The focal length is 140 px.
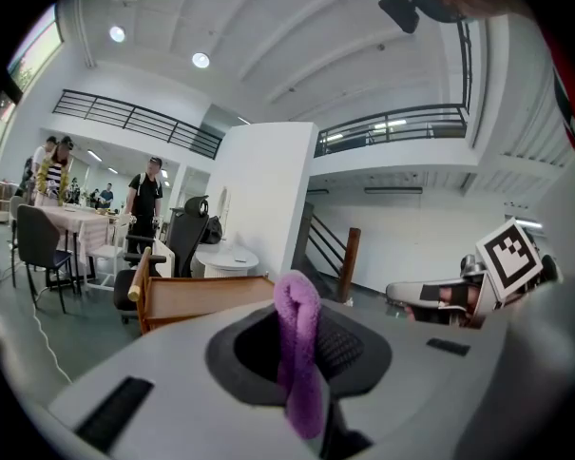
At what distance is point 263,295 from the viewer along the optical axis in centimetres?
58.9

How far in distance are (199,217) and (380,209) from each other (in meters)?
3.167

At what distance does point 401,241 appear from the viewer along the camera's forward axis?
7.589 feet

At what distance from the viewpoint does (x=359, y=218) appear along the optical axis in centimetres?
301.0

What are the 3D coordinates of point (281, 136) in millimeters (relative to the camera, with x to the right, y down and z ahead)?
(-67, -996, 1363)

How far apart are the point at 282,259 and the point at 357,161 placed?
2054 mm

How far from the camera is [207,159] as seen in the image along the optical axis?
11.772 feet

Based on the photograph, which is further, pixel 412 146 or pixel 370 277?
pixel 370 277

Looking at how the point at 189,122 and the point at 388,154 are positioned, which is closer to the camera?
the point at 388,154

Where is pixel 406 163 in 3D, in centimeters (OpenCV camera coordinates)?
(158.7, -89.7, 147.6)

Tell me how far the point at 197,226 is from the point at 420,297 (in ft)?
3.426

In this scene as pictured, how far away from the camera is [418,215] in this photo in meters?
2.131

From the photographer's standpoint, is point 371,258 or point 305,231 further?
point 371,258

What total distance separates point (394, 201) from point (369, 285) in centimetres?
183.0

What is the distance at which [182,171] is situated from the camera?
125.08 inches

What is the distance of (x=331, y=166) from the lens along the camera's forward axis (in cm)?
242.7

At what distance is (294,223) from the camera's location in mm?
1039
